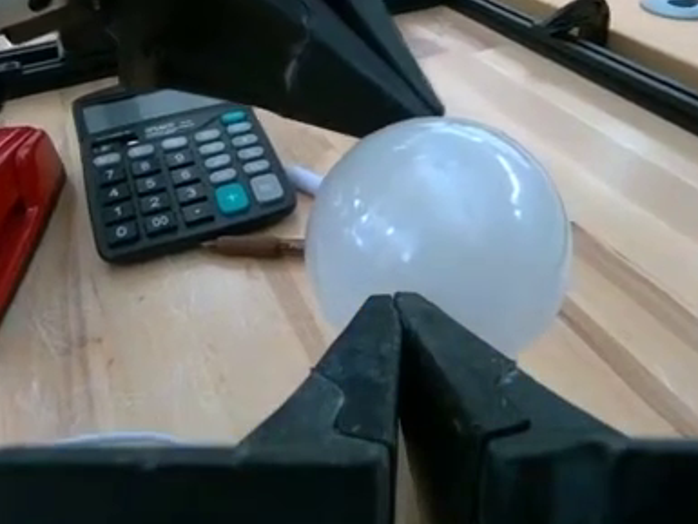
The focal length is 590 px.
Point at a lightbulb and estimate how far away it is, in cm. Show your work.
Pixel: (439, 225)
Edge pixels: (312, 208), (570, 252)
Size in pixels = √((570 - 312)² + (252 - 208)²) = 262 px
Physical size ≈ 5.8 cm
Distance = focal length × physical size / size in pixels = 590 × 5.8 / 262 = 13.1 cm
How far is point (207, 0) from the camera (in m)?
0.148
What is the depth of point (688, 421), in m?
0.238
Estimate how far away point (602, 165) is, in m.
0.386
